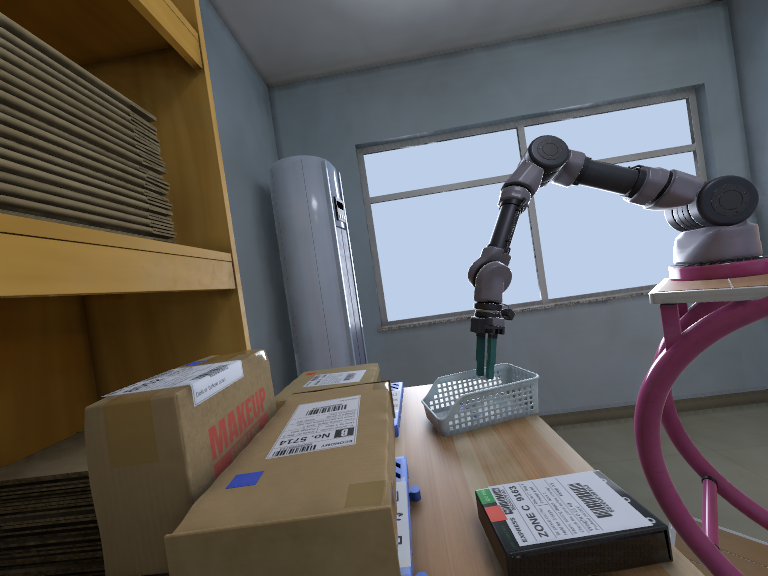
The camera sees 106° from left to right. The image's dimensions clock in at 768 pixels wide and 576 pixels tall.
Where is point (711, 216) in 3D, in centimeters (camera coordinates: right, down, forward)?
(81.2, -17.7, 71.9)

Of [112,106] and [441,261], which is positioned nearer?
[112,106]

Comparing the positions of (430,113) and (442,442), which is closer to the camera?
(442,442)

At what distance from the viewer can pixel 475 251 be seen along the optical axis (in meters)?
2.053

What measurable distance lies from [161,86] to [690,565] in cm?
115.2

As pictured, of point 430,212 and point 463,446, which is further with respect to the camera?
point 430,212

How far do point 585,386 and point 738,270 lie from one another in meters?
1.524

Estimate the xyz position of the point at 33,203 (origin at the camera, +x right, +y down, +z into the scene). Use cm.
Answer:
(-36.2, -8.7, 29.9)

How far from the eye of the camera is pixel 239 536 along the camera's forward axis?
0.758 ft

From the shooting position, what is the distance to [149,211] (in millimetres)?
451

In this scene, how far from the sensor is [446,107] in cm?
196.8

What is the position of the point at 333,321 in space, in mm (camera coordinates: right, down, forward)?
(-260, 172, 1492)

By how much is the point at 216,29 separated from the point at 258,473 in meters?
2.002

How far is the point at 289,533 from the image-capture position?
230 mm

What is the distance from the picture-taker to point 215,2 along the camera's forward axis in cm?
142.3

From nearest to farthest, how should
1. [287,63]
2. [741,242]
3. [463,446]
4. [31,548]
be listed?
[31,548]
[463,446]
[741,242]
[287,63]

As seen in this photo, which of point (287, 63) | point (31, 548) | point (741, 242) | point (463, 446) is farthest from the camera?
point (287, 63)

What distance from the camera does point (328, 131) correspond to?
201.7 centimetres

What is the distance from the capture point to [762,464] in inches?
54.43

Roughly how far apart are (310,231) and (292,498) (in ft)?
4.390

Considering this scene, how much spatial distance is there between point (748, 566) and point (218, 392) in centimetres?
144.1

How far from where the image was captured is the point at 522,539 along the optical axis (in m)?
0.334

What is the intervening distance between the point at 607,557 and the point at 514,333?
5.783ft
